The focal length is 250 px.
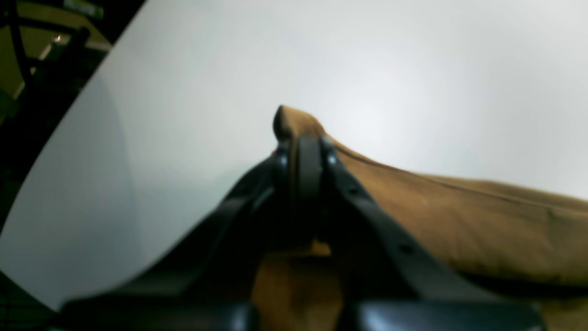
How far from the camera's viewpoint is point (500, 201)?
16.3 centimetres

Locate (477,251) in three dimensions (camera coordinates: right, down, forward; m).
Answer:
(0.110, 0.052, 0.153)

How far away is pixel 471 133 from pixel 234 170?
0.182 metres

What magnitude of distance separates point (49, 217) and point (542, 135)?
1.262ft

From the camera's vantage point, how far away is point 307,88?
219mm

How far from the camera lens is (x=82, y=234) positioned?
0.190 m

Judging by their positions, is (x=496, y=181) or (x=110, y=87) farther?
(x=110, y=87)

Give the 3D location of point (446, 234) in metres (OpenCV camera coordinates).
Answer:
(0.093, 0.042, 0.157)

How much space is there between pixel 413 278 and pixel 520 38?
0.885ft

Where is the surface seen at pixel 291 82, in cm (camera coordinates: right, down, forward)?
(-0.6, -7.6, 22.3)

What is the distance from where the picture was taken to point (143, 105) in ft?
0.764

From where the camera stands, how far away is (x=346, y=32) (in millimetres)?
240

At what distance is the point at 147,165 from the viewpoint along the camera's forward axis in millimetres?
207

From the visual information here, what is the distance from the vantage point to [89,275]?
0.177 metres

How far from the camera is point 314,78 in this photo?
222 millimetres

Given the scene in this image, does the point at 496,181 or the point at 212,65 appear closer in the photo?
the point at 496,181

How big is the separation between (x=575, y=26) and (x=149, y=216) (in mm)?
394

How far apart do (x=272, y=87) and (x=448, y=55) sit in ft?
0.509

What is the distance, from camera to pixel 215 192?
0.190 m

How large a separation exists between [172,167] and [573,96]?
319mm
